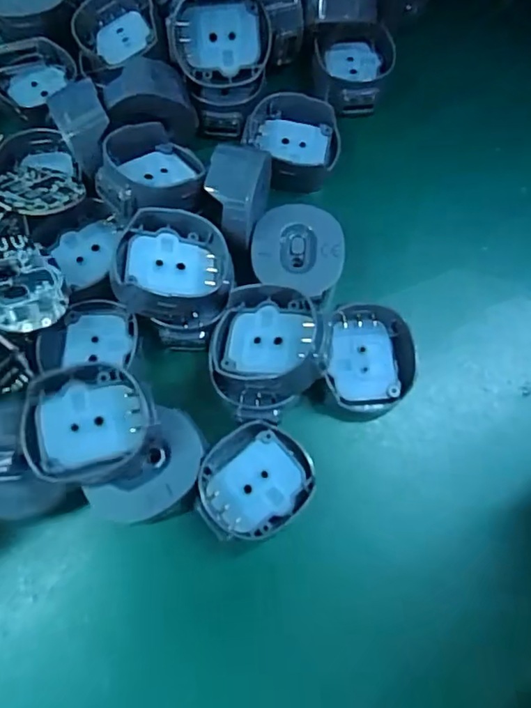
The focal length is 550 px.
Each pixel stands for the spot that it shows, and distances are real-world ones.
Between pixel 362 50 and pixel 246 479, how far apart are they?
0.462 ft

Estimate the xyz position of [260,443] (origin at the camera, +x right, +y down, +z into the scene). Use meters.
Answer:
(-0.001, 0.022, 0.136)

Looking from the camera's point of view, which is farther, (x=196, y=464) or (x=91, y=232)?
(x=91, y=232)

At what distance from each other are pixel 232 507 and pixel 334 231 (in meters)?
0.076

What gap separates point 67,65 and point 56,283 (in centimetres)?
8.1

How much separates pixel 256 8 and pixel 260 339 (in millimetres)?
95

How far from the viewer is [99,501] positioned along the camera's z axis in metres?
0.125

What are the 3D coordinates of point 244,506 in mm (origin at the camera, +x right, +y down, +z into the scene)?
(-5, 36, 132)

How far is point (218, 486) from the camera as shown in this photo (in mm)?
133

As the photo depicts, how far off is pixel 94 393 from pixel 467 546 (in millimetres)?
126

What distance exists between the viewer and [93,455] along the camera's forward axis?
0.121 meters

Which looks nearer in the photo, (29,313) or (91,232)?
(29,313)

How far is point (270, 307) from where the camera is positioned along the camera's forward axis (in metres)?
0.137

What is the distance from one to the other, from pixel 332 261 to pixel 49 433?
82mm

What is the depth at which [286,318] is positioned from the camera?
0.135m

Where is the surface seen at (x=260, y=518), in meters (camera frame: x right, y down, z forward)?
(-0.001, 0.039, 0.131)

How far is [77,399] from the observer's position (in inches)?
4.89

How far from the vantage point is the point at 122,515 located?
0.125 meters

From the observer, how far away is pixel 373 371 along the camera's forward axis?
0.472 ft

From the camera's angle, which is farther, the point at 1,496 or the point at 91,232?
the point at 91,232

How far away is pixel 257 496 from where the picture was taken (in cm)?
13.2
